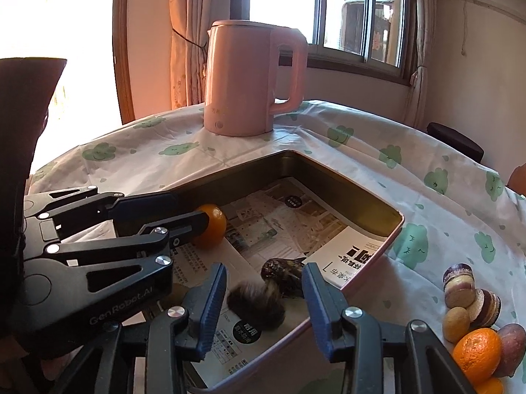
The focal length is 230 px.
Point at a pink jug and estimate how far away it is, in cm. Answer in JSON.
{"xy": [242, 66], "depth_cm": 32.3}
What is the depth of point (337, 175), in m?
0.212
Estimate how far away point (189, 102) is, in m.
0.857
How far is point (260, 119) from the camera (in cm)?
39.0
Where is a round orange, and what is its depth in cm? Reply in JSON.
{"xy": [215, 229], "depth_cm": 17.9}
